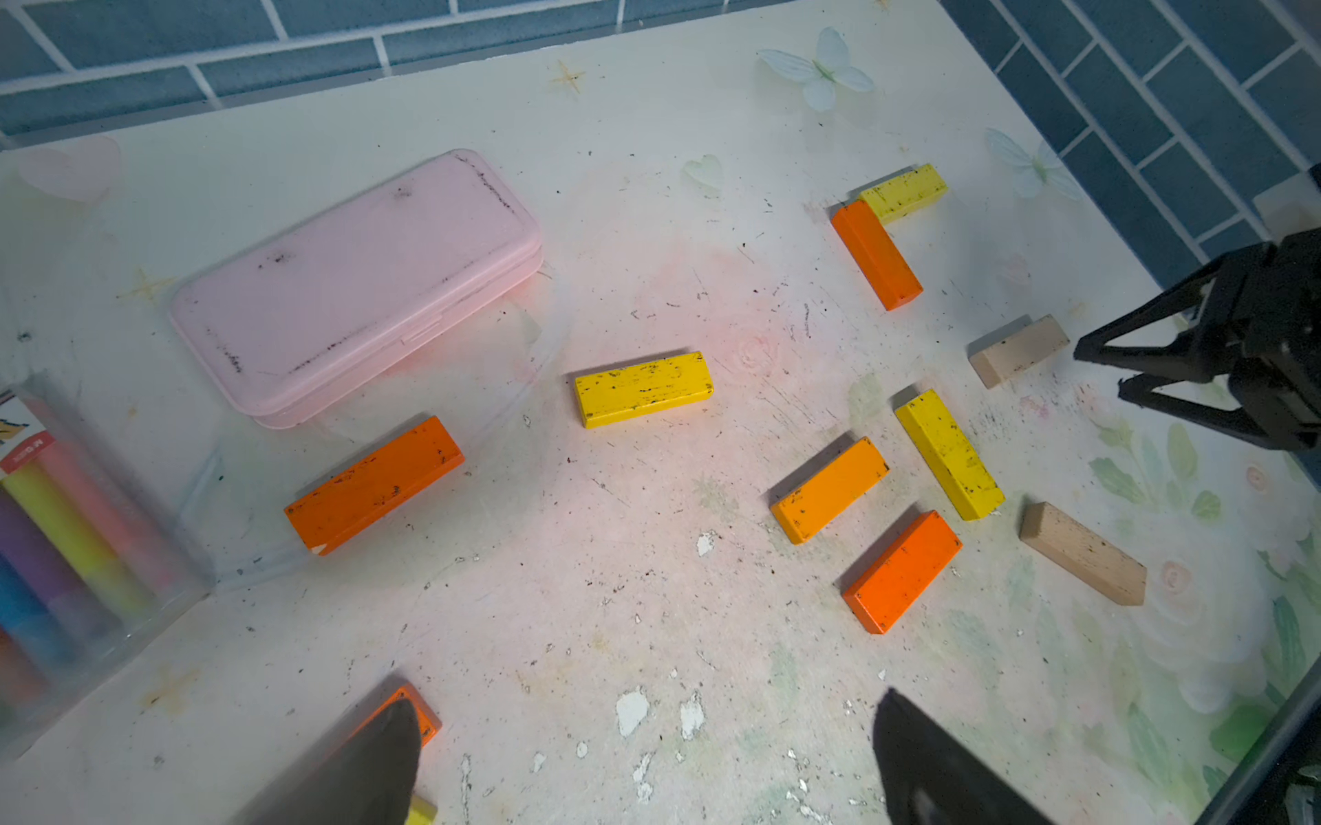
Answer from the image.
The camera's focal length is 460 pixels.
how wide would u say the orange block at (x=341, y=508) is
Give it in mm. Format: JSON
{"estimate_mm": 31}
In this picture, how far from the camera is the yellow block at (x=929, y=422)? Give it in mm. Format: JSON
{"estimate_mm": 334}
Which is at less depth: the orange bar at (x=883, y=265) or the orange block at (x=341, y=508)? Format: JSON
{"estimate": "orange block"}
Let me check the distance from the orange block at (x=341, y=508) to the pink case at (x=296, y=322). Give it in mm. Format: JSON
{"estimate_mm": 100}
